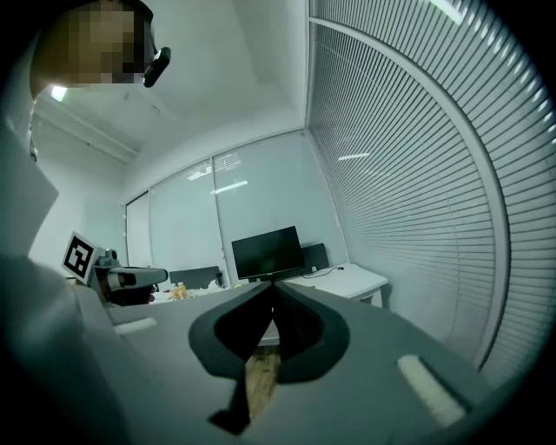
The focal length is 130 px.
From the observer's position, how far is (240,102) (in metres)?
1.618

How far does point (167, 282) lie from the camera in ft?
4.528

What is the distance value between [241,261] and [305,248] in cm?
61.5

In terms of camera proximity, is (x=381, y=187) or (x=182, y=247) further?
(x=182, y=247)

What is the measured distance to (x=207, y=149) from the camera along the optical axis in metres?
1.589

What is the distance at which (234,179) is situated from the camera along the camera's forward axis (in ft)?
4.806

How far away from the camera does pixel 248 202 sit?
4.596 ft

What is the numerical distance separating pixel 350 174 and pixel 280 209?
2.424 feet

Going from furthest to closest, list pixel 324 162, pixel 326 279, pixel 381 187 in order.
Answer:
pixel 324 162, pixel 326 279, pixel 381 187

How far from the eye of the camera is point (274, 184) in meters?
1.389

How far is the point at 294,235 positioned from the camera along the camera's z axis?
1.115 meters

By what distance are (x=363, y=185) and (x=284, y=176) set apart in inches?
33.39

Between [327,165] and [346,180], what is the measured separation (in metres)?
0.349

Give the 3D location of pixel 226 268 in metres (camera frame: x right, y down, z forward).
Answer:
(-0.551, 0.529, 1.322)

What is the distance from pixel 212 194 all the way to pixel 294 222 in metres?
1.025

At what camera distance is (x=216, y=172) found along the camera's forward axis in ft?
4.961

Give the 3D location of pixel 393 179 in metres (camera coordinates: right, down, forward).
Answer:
(0.537, -0.189, 0.479)

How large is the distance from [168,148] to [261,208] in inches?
81.80

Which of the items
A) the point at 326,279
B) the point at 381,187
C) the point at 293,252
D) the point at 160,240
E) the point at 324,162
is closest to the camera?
the point at 381,187

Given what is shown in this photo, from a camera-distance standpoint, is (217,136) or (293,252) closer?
(293,252)

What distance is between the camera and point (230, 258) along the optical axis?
1342mm

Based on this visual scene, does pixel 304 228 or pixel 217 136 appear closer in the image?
pixel 304 228

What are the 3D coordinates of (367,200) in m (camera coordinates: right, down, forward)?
(0.568, -0.125, 0.733)
